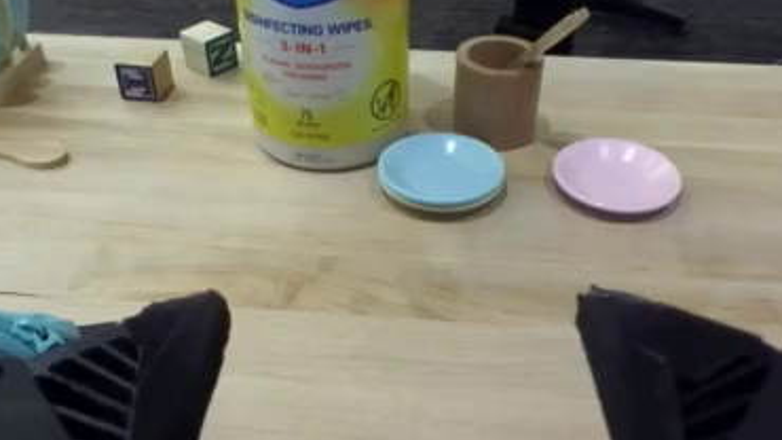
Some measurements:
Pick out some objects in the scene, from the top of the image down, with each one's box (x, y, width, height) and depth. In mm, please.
wooden spoon: [507, 8, 83, 62], 462 mm
wooden letter block: [180, 21, 59, 55], 594 mm
wooden cup: [452, 36, 91, 114], 507 mm
wooden letter block: [114, 51, 59, 51], 563 mm
light blue plate: [378, 133, 127, 76], 488 mm
pink plate: [552, 138, 131, 78], 494 mm

